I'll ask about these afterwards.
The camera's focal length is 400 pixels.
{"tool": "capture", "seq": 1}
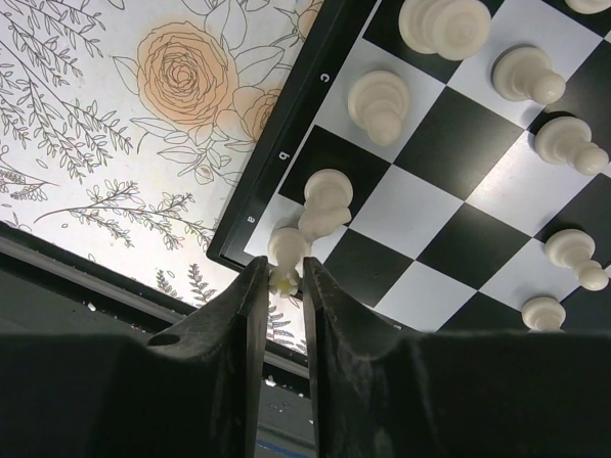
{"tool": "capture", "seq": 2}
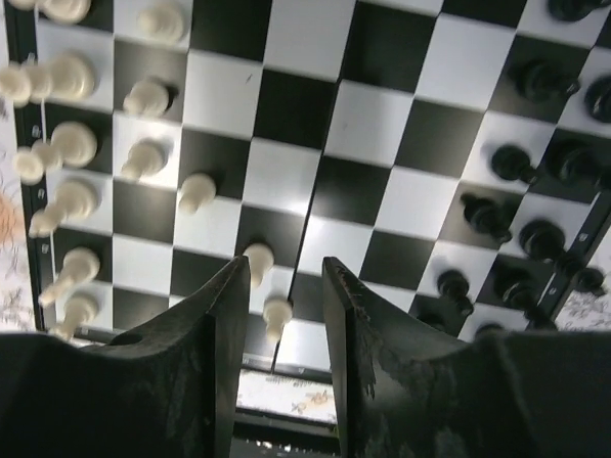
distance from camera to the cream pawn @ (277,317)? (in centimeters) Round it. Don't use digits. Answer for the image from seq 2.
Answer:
twenty-one centimetres
